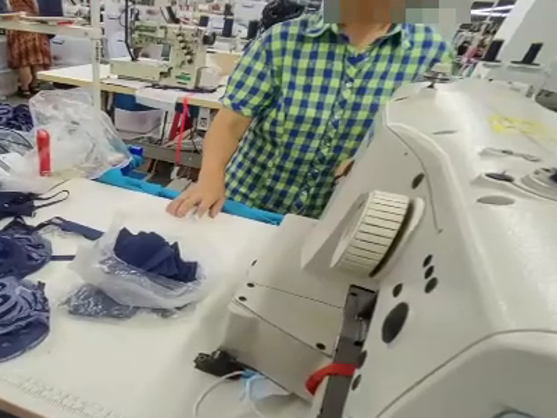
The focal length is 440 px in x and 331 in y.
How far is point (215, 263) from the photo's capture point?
0.629 metres

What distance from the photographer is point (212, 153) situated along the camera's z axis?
943mm

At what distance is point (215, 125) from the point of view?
985mm

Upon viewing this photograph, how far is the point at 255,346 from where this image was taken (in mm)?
464

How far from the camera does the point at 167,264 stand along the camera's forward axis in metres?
0.604

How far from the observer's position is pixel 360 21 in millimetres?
951

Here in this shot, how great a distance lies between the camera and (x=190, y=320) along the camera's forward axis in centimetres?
54.7

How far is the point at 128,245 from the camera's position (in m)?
0.609

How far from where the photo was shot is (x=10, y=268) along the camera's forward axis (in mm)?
541
